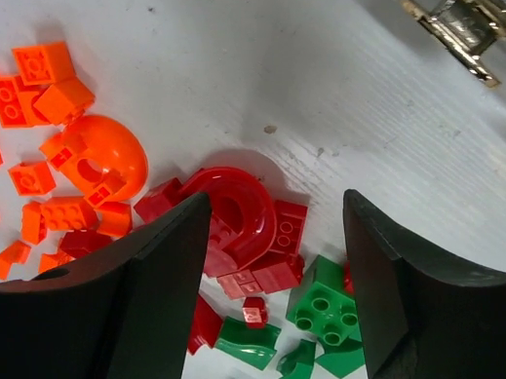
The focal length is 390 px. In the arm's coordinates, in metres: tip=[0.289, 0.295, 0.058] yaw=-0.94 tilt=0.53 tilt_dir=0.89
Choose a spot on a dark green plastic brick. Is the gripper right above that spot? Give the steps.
Dark green plastic brick: at (294, 365)
Going straight down, the gripper lands at: (289, 166)
Offset right in the picture ≈ 0.002 m
Offset up in the picture ≈ -0.119 m
Picture right, in the arm's axes = (cos(yaw), sin(yaw)) = (cos(-0.94), sin(-0.94)) = (0.590, -0.808)
Picture up, in the arm's axes = (-sin(yaw), cos(yaw)) = (0.808, 0.590)
Move = offset right * picture right + offset up * picture up = 0.002 * (0.590, -0.808) + (-0.119) * (0.808, 0.590) = (-0.095, -0.072) m
New position = tip + move = (0.289, 0.295) + (-0.095, -0.072) = (0.194, 0.223) m
Length of the move = sqrt((-0.095)^2 + (-0.072)^2) = 0.119 m
Lined up (within 0.02 m)? 0.119 >= 0.02, so no
